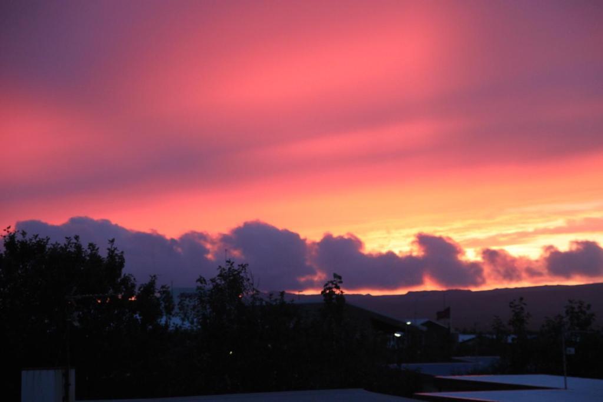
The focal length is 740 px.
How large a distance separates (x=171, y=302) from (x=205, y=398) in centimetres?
817

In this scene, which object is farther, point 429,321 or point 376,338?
point 429,321

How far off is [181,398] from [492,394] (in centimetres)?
965

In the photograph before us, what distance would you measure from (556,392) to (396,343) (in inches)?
949

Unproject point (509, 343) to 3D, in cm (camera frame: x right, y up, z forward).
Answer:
(1231, -845, 4369)

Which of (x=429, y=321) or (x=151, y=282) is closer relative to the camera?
(x=151, y=282)

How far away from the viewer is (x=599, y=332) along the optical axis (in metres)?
38.1

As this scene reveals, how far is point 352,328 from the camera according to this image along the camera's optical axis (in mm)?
29312

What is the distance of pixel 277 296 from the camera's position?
29.0m

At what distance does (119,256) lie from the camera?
28.0 meters

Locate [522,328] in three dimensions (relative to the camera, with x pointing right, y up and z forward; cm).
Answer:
(1259, -726, 4206)

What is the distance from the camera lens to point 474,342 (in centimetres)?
5606

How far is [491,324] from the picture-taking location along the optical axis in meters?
51.0

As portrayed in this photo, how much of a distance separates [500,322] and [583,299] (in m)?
6.95

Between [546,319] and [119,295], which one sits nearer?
[119,295]

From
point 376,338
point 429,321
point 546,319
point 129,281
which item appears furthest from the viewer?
point 429,321

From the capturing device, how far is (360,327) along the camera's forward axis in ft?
103

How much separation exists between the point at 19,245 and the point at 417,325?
125 ft

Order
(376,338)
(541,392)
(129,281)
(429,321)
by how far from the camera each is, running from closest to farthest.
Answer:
(541,392) < (129,281) < (376,338) < (429,321)

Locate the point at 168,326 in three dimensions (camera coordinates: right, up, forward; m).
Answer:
(-5.02, -4.75, 27.88)

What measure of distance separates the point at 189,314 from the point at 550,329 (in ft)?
72.9

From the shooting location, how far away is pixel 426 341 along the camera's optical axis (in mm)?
52125

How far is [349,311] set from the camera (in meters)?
42.8
